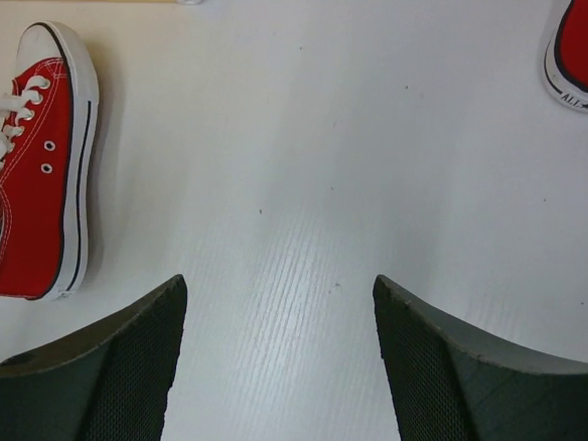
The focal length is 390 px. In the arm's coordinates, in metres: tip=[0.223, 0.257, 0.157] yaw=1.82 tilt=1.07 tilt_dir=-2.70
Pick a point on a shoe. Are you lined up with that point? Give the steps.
Shoe: at (28, 166)
Where the gripper would land if lowered straight down: (347, 290)
Error right in the picture ≈ -0.230 m
Error up in the picture ≈ 0.098 m
Picture right, in the arm's axes = (cos(yaw), sin(yaw)) = (cos(1.82), sin(1.82)) = (-0.247, 0.969)
Picture up, in the arm's axes = (-sin(yaw), cos(yaw)) = (-0.969, -0.247)
Move = error right · picture right + error up · picture up = -0.230 · (-0.247, 0.969) + 0.098 · (-0.969, -0.247) = (-0.038, -0.247) m
Goal = tip + move = (0.223, 0.257) + (-0.038, -0.247) = (0.185, 0.010) m
Length of the move = √((-0.038)² + (-0.247)²) = 0.250 m
Lined up (within 0.02 m)? 0.250 ≥ 0.02, so no
